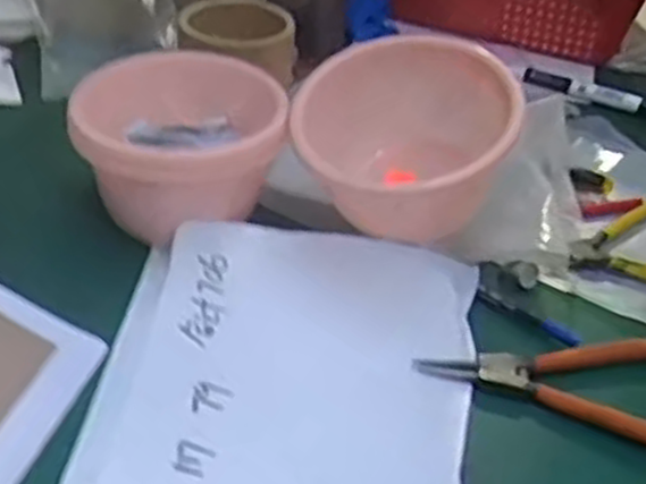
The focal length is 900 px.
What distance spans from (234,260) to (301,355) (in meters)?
0.09

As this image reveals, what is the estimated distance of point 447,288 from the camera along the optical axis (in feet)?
1.98

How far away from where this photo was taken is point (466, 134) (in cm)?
66.3

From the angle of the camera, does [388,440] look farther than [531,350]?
No

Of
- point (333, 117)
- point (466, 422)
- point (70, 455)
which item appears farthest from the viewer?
point (333, 117)

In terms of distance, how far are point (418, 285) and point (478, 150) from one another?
0.12m

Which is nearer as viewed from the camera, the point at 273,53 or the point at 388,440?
the point at 388,440

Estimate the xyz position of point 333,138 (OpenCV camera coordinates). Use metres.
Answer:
(0.007, -0.078, 0.679)

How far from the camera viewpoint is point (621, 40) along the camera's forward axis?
0.99m

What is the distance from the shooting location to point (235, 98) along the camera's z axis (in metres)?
0.69

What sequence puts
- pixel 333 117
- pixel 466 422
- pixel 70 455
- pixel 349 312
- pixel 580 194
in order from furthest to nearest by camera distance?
pixel 580 194 > pixel 333 117 > pixel 349 312 > pixel 466 422 > pixel 70 455

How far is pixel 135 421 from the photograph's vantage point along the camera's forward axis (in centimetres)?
51.1

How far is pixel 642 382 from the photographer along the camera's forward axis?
563mm

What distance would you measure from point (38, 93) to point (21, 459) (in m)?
0.44

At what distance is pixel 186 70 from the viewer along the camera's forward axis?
67.2 centimetres

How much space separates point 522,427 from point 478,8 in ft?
1.91

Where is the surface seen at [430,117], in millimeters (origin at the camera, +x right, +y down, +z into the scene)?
(79, -92, 666)

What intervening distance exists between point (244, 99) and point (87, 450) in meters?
0.31

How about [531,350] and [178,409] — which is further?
[531,350]

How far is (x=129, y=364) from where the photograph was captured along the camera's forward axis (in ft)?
1.81

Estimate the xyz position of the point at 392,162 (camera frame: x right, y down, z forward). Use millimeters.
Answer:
(52, -61, 692)

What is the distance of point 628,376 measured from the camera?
0.57 metres

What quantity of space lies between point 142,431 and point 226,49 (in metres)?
0.35
